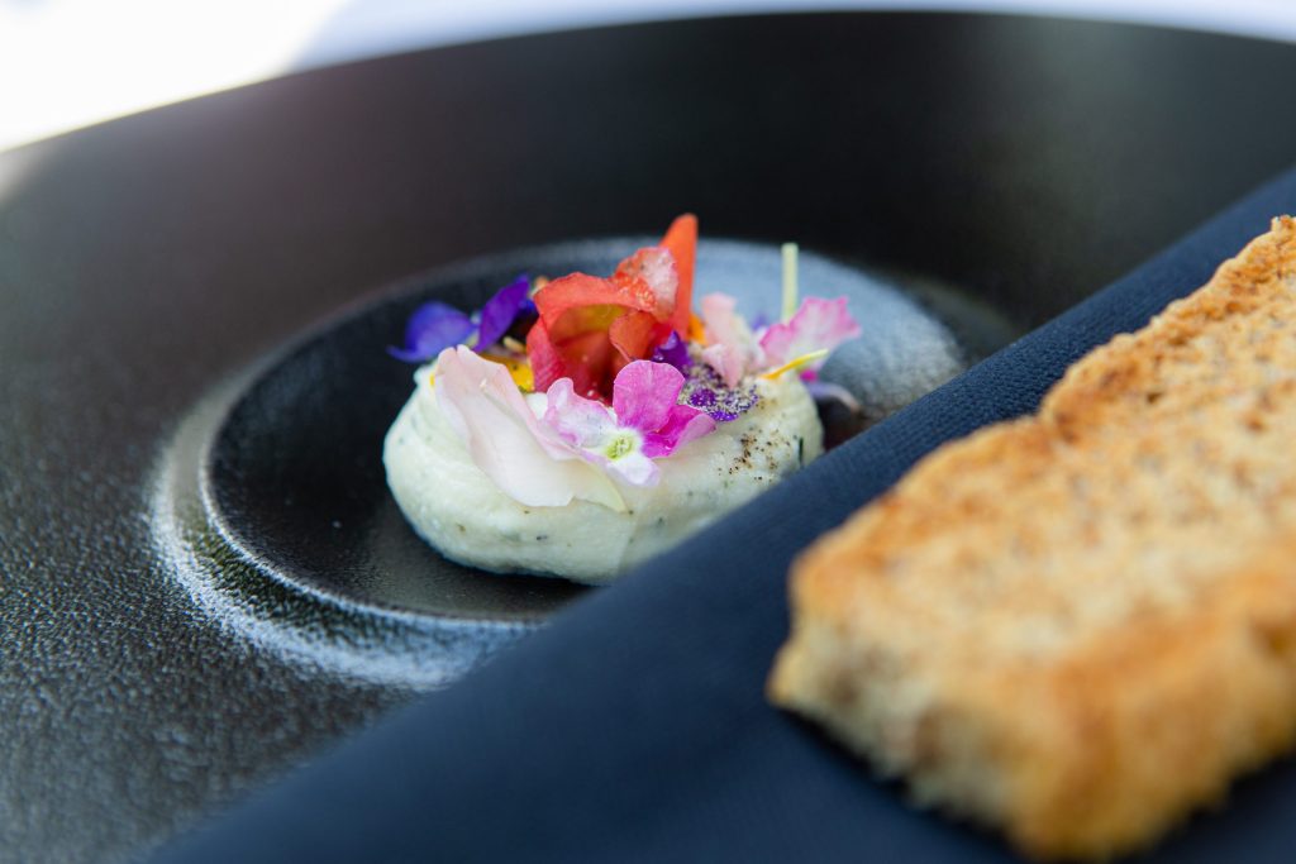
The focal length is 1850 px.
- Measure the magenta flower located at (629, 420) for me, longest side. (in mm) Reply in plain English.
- Tip to tip, the magenta flower located at (629, 420) measures about 17 millimeters.
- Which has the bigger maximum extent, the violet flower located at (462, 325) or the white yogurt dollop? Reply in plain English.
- By real-world size, the winner out of the violet flower located at (462, 325) and the white yogurt dollop is the white yogurt dollop.
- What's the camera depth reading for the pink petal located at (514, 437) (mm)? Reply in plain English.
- Along the camera's viewing axis, the pink petal located at (514, 437) is 194 millimeters out.
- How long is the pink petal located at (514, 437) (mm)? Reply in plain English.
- At full length, the pink petal located at (514, 437) measures close to 25 millimeters.
